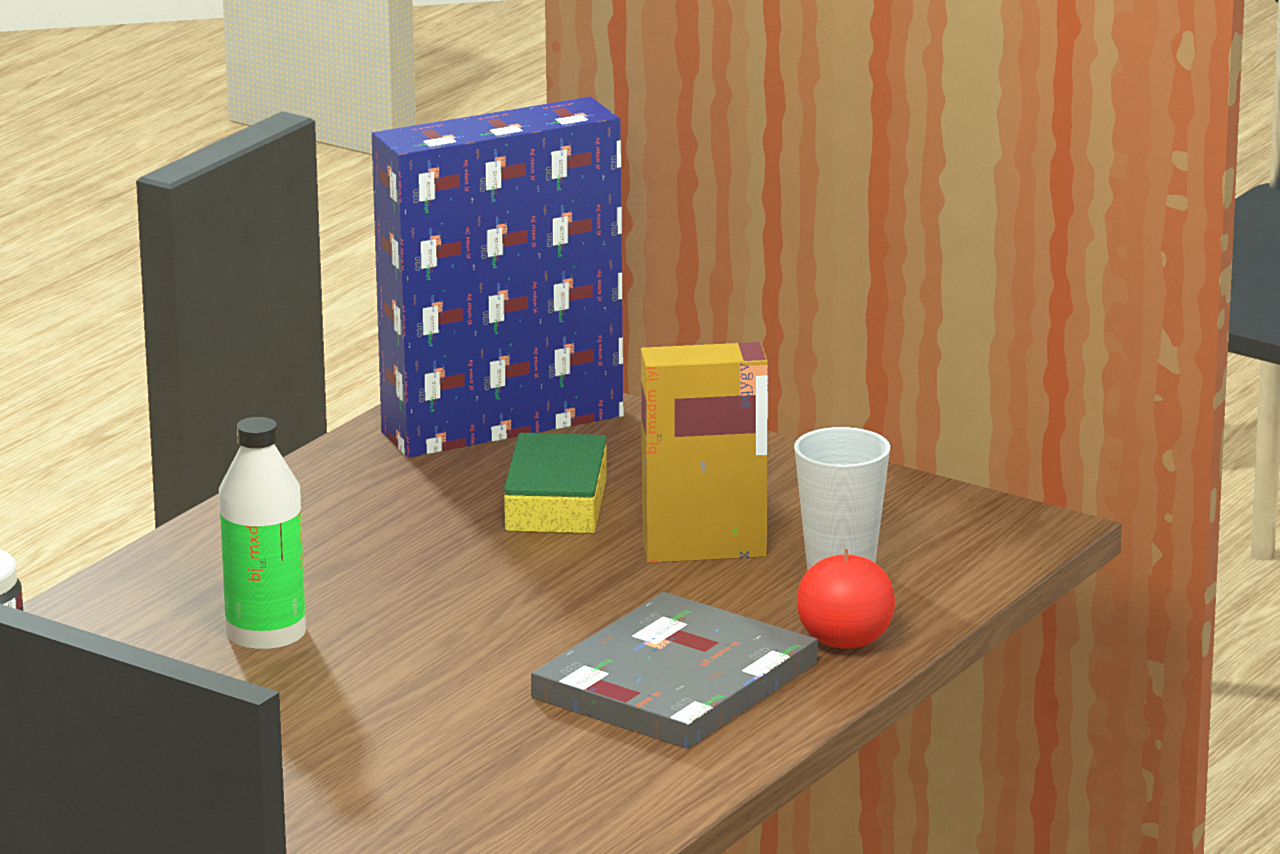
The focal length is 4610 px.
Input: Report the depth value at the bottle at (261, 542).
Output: Approx. 3.50 metres.
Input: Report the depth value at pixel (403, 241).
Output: Approx. 3.78 metres.
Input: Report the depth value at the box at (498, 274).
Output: Approx. 3.83 metres.
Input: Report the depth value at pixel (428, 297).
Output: Approx. 3.81 metres.
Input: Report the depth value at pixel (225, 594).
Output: Approx. 3.54 metres.
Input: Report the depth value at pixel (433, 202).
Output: Approx. 3.78 metres.
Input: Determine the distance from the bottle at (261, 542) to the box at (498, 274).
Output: Approx. 0.43 metres.
